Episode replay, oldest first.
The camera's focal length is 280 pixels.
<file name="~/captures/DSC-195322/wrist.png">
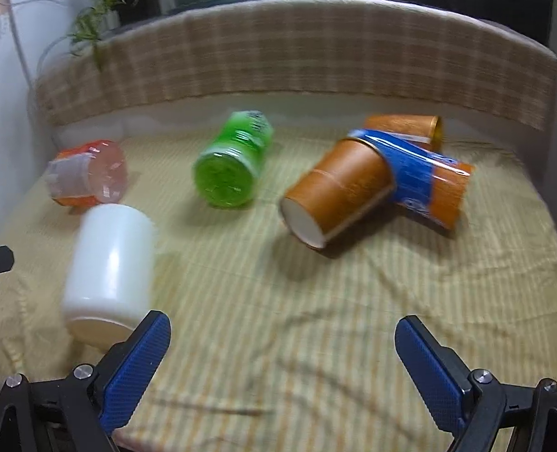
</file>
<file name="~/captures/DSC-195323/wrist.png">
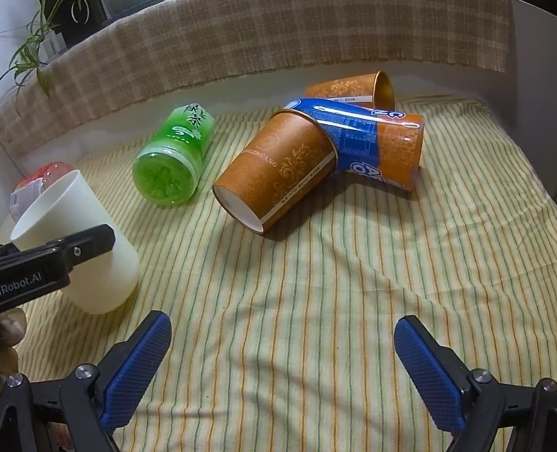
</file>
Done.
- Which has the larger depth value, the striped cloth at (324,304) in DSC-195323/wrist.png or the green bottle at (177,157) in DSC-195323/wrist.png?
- The green bottle.
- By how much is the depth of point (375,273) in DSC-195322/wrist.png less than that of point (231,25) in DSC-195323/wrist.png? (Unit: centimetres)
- 5.9 cm.
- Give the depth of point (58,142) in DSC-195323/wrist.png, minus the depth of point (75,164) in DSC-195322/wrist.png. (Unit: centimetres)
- 13.9 cm.
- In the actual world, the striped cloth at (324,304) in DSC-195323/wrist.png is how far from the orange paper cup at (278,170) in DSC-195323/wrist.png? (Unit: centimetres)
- 9.7 cm.
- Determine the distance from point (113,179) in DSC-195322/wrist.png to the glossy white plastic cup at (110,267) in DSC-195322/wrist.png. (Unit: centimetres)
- 19.5 cm.
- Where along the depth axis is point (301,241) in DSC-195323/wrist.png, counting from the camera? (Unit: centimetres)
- 21.5 cm.
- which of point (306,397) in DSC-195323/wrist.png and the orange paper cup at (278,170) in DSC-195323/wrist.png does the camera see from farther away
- The orange paper cup at (278,170) in DSC-195323/wrist.png.
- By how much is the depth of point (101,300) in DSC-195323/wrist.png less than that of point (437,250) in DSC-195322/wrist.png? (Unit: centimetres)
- 5.0 cm.
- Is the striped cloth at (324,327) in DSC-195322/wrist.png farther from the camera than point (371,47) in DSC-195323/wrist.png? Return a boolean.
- False
